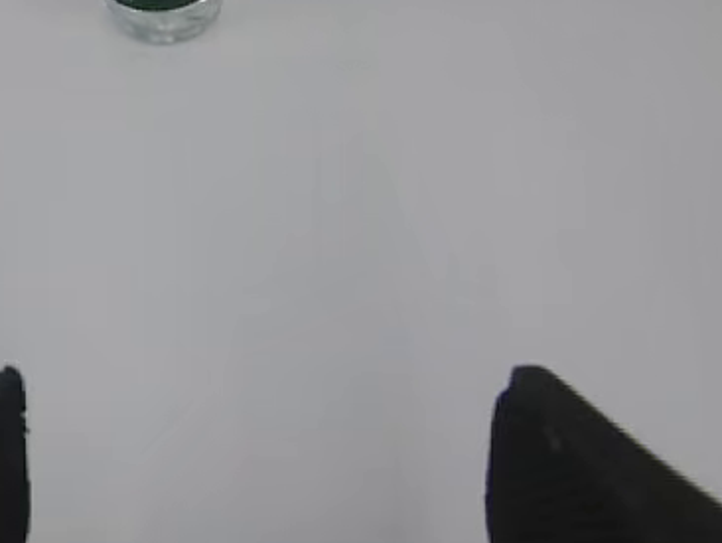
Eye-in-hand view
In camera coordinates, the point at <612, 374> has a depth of 40 centimeters.
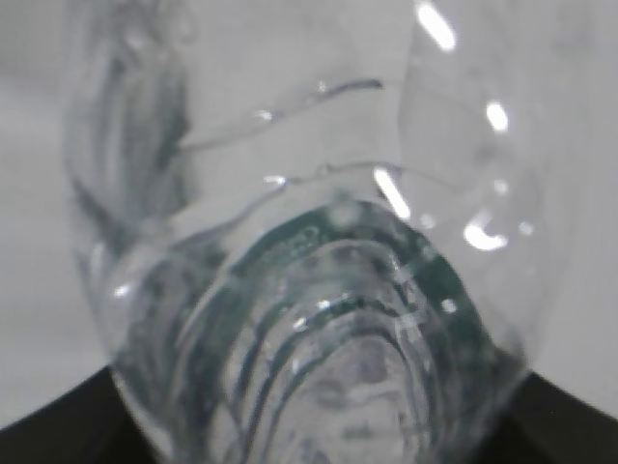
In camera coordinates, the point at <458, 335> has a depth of 10 centimeters.
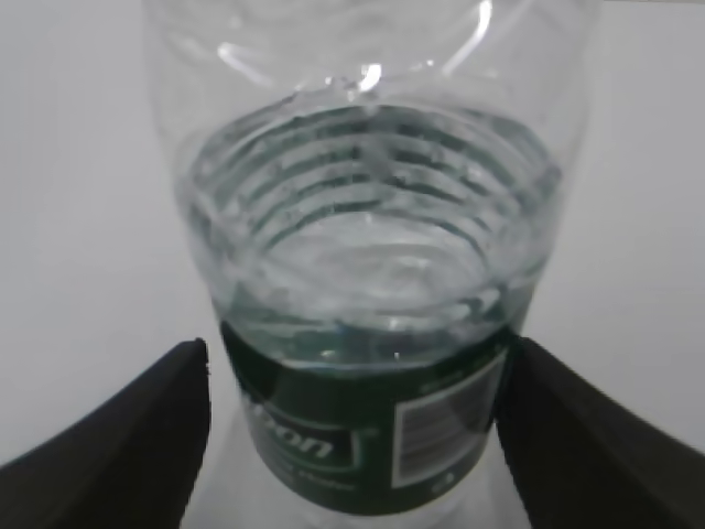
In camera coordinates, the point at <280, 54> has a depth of 32 centimeters.
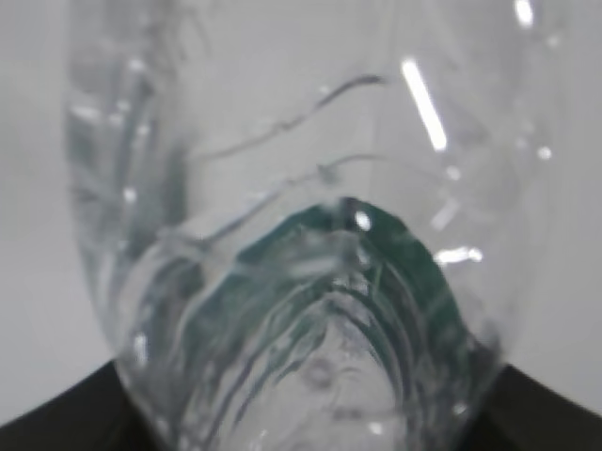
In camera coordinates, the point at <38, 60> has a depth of 25 centimeters.
